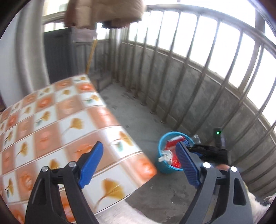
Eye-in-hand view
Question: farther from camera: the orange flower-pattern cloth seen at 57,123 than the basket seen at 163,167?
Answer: Nope

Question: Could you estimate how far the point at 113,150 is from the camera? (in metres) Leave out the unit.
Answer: 0.216

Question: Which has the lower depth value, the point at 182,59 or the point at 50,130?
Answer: point at 50,130

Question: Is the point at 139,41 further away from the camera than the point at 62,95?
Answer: Yep

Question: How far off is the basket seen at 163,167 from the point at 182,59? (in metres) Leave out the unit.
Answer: 0.738

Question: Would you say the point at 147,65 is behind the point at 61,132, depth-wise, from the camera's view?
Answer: Yep

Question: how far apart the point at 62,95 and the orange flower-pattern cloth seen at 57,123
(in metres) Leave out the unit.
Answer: 0.154

